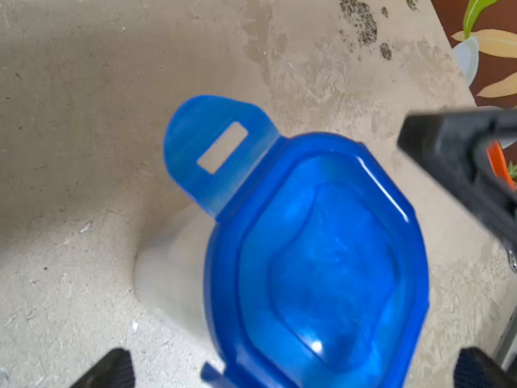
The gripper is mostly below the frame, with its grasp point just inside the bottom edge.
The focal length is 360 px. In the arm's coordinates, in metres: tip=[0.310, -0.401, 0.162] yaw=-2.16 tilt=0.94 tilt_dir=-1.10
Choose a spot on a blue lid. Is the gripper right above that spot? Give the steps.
Blue lid: pixel (318, 272)
Where the gripper would land: (296, 368)
Offset right in the image ≈ 0.007 m
Offset up in the image ≈ 0.024 m
Image right, in the arm's axes = (cos(yaw), sin(yaw)) = (cos(-2.16), sin(-2.16)) = (-0.556, -0.831)
Image up, in the arm's axes = (-sin(yaw), cos(yaw)) = (0.831, -0.556)
Move = offset right * image right + offset up * image up = 0.007 * (-0.556, -0.831) + 0.024 * (0.831, -0.556) = (0.016, -0.019) m
Goal = tip + move = (0.310, -0.401) + (0.016, -0.019) = (0.326, -0.420) m
Distance to move = sqrt(0.016^2 + (-0.019)^2) = 0.025 m
Lined up (within 0.02 m)? 0.025 >= 0.02, so no
